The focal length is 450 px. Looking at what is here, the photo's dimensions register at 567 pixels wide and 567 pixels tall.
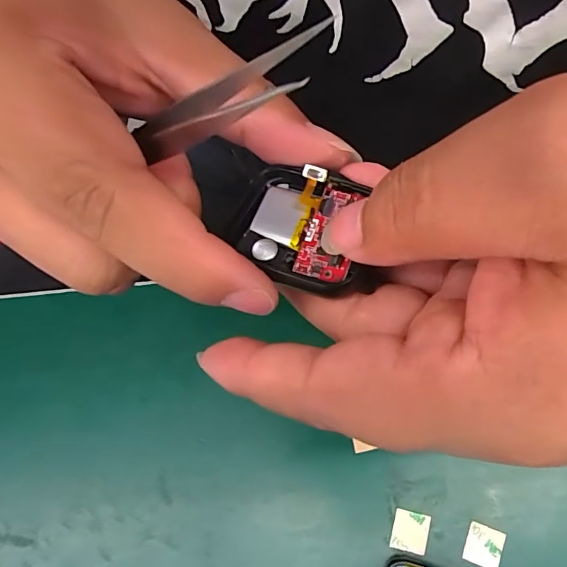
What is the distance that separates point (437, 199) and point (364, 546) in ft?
0.546

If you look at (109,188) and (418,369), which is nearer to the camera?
(418,369)

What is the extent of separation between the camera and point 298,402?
99 millimetres

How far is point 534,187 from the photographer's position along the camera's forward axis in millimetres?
67

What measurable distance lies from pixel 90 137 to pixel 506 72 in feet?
0.510

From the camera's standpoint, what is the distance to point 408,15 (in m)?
0.171

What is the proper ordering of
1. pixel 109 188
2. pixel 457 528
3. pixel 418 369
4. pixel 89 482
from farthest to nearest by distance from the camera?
pixel 89 482 > pixel 457 528 > pixel 109 188 > pixel 418 369

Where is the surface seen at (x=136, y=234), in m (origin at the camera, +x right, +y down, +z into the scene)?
(-0.030, -0.010, 0.109)

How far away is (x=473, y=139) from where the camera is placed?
3.02 inches

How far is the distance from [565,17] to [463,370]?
0.148 meters

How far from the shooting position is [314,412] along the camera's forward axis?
0.315ft

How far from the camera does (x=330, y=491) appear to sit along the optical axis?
201 mm

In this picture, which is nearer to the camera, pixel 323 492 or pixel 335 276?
pixel 335 276

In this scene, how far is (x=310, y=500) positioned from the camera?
0.202 metres

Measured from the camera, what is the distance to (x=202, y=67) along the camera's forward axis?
136 mm

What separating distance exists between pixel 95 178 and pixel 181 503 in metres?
0.160

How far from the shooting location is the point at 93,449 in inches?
9.13

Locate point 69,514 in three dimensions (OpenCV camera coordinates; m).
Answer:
(-0.090, 0.102, 0.220)

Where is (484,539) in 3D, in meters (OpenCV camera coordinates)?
(0.087, 0.110, 0.177)

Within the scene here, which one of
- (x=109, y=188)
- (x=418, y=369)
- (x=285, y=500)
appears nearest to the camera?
(x=418, y=369)

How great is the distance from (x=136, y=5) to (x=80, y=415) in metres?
0.183

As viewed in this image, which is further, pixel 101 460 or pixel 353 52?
pixel 101 460

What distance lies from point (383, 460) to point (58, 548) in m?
0.144
